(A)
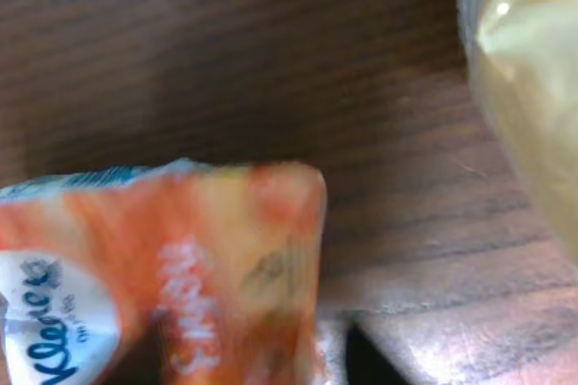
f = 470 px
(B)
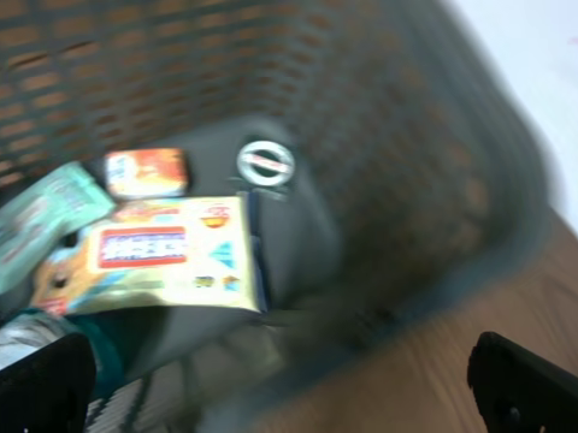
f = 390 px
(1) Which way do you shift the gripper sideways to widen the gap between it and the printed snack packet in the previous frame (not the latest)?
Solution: right
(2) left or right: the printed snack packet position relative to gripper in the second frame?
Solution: left
